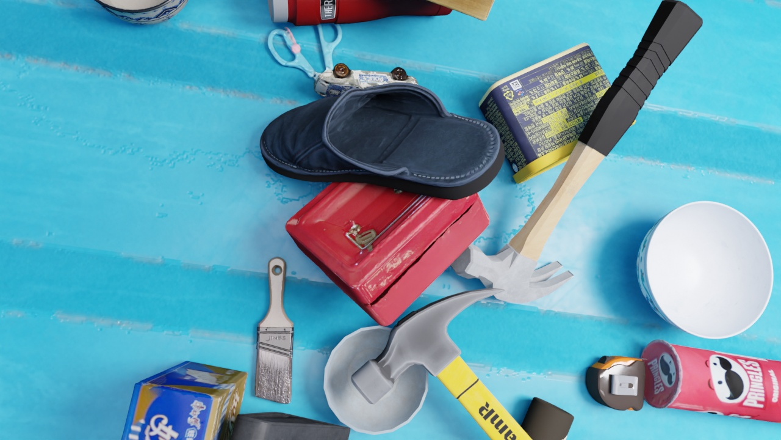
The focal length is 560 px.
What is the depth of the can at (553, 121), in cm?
62.6
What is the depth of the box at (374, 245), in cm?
55.0
